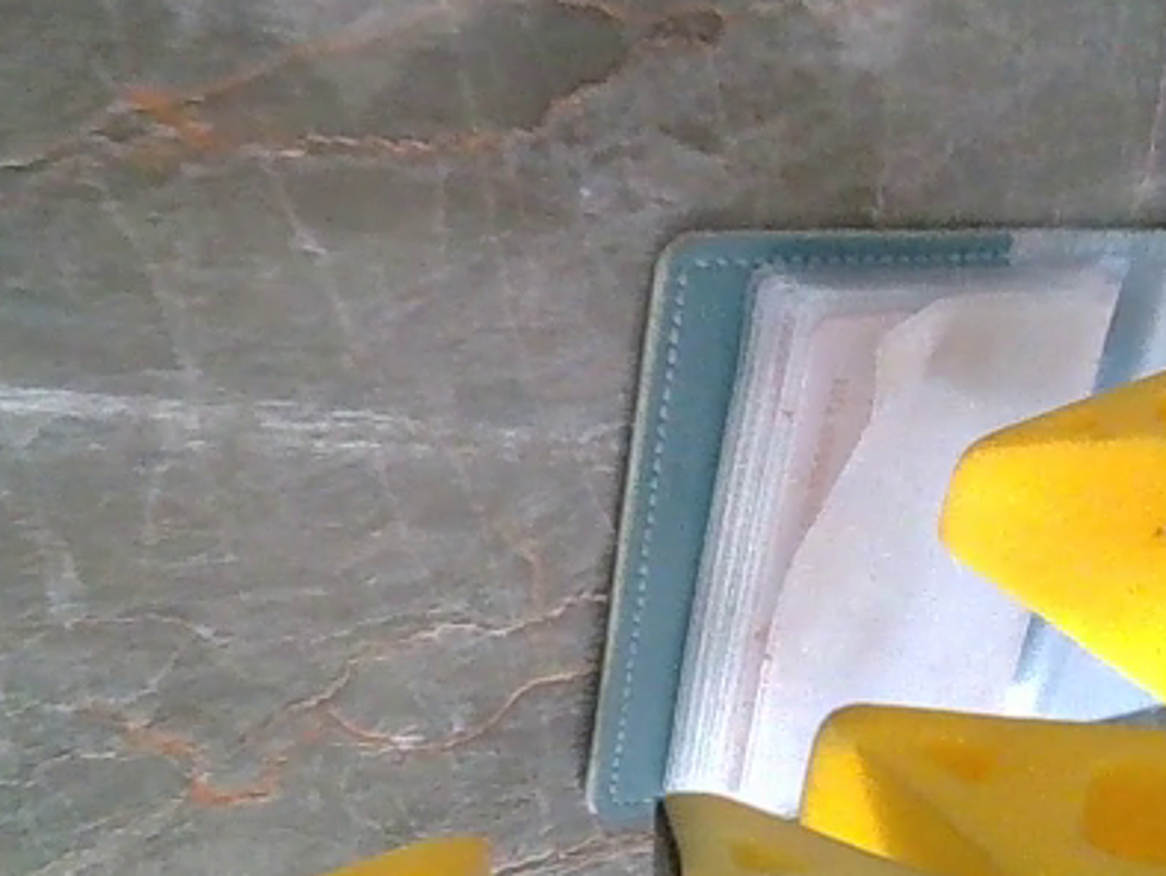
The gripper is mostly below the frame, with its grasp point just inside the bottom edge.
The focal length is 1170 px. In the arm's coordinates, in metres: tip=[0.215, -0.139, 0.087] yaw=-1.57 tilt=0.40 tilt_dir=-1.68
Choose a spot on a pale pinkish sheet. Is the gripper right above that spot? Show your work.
Pale pinkish sheet: at (898, 513)
Where the gripper would land: (350, 432)
Offset right in the image ≈ 0.079 m
Offset up in the image ≈ -0.024 m
Image right, in the arm's axes = (cos(yaw), sin(yaw)) = (cos(-1.57), sin(-1.57)) = (0.001, -1.000)
Image up, in the arm's axes = (-sin(yaw), cos(yaw)) = (1.000, 0.001)
Move = offset right * image right + offset up * image up = 0.079 * (0.001, -1.000) + (-0.024) * (1.000, 0.001) = (-0.024, -0.079) m
Goal = tip + move = (0.215, -0.139) + (-0.024, -0.079) = (0.191, -0.218) m
Length of the move = sqrt((-0.024)^2 + (-0.079)^2) = 0.083 m
Lined up (within 0.02 m)? 0.083 >= 0.02, so no
